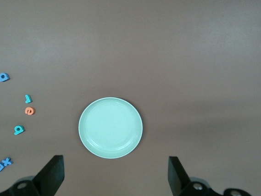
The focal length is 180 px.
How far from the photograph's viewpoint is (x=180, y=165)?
0.423 ft

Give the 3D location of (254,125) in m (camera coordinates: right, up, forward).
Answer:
(0.411, -0.090, 0.585)

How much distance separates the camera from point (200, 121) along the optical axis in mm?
580

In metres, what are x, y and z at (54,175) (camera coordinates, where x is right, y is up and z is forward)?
(-0.056, -0.058, 0.132)

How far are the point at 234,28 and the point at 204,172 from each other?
47.5cm

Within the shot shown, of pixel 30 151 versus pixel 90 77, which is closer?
pixel 90 77

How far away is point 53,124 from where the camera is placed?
0.57 m

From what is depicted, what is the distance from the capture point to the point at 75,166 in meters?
0.60

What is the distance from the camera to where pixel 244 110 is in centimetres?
57.6

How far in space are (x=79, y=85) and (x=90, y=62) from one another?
0.08m

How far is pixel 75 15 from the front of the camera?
51.9cm

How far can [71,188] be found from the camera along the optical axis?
24.05 inches

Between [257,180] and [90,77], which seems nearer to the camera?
[90,77]

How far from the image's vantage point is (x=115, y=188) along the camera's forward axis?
613 mm

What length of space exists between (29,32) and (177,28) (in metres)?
0.45

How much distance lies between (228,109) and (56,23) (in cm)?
60.0

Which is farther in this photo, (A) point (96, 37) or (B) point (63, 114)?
(B) point (63, 114)

